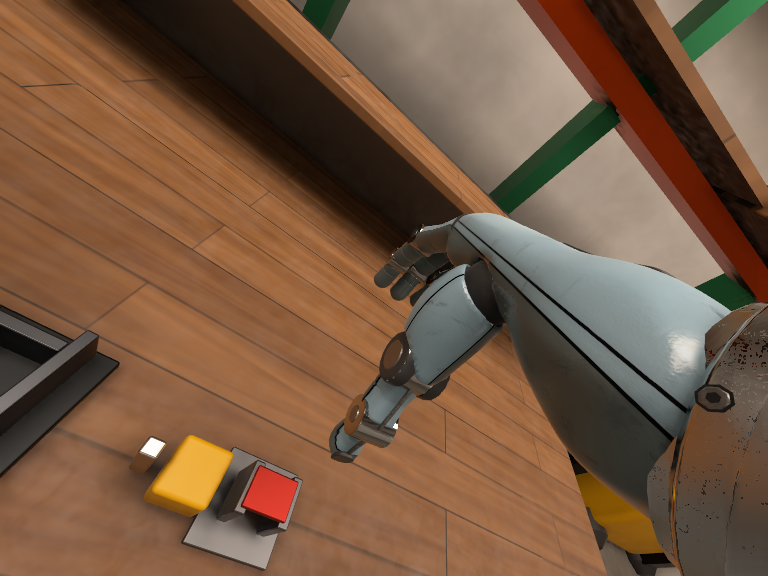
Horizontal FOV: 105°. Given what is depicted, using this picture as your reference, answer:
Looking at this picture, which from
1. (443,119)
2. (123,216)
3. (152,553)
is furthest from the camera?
(443,119)

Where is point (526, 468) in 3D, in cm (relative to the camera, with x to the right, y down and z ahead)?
(37.2, 47.2, 77.0)

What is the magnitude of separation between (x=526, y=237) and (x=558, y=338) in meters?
0.05

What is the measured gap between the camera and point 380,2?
1.87 meters

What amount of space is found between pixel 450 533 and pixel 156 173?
862mm

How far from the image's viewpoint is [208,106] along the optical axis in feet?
2.64

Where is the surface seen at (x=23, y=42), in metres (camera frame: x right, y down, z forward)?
(-0.673, -0.458, 0.550)

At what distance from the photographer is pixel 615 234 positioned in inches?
98.93

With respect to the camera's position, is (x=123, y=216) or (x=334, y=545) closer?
(x=334, y=545)

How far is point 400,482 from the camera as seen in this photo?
1.698 feet

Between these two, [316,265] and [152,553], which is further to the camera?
[316,265]

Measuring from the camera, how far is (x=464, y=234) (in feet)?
0.42

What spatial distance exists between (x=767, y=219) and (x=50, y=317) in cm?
225.0

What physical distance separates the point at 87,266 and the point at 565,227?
2.95 meters

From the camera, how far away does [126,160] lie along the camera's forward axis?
0.54m

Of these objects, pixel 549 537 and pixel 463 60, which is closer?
pixel 549 537

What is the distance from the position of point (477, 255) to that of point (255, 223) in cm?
65.0

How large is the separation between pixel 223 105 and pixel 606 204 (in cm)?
273.4

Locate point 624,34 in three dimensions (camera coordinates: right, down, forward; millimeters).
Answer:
(952, -1004, 1166)

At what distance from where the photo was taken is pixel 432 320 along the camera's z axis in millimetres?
109

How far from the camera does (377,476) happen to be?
497mm

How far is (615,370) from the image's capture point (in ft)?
0.17

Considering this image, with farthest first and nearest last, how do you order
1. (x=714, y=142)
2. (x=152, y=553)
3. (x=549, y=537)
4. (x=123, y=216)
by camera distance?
(x=714, y=142), (x=549, y=537), (x=123, y=216), (x=152, y=553)
